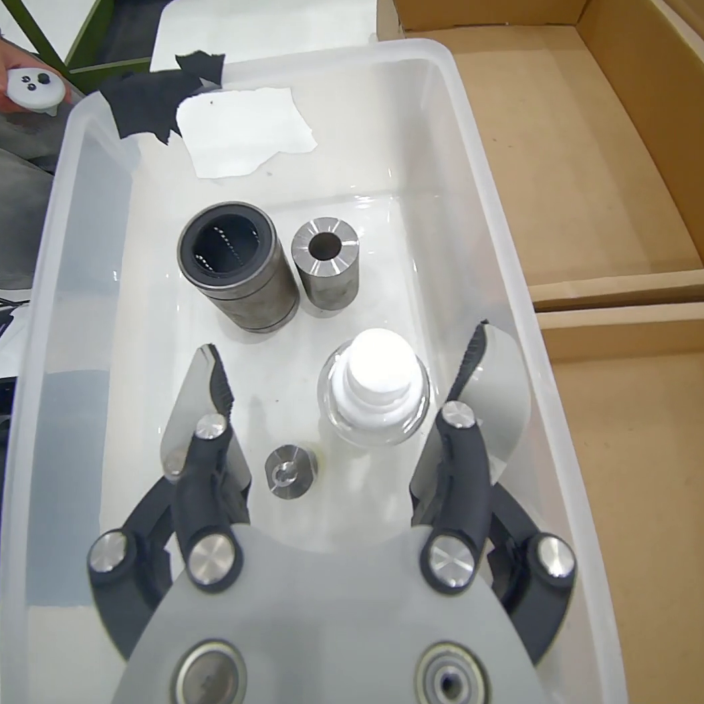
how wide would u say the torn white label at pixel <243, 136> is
4.5 cm
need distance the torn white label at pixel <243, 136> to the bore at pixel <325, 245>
8.3 cm
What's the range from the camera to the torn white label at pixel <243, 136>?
18.7 cm
